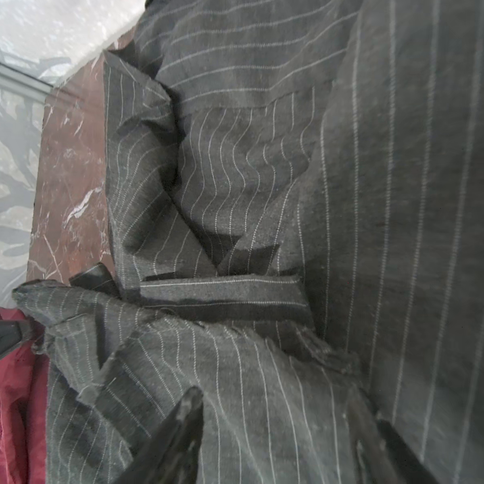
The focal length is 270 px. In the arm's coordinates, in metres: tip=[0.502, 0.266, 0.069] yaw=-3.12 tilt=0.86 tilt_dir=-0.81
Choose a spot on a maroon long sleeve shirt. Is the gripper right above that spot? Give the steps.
Maroon long sleeve shirt: at (15, 398)
Where the gripper would land: (333, 363)
Gap right in the picture ~ -0.404 m
Gap up in the picture ~ -0.094 m
Picture right, in the arm's axes = (cos(yaw), sin(yaw)) = (cos(-3.12), sin(-3.12)) = (-1.000, -0.022)
Picture up, in the arm's axes = (-sin(yaw), cos(yaw)) = (0.022, -1.000)
Move = gap right * picture right + gap up * picture up = -0.404 * (-1.000, -0.022) + (-0.094) * (0.022, -1.000) = (0.402, 0.103) m
Goal = tip + move = (0.502, 0.266) + (0.402, 0.103) = (0.904, 0.369) m
Length of the move = sqrt(0.402**2 + 0.103**2) = 0.415 m
Lined up (within 0.02 m)? 0.415 >= 0.02, so no
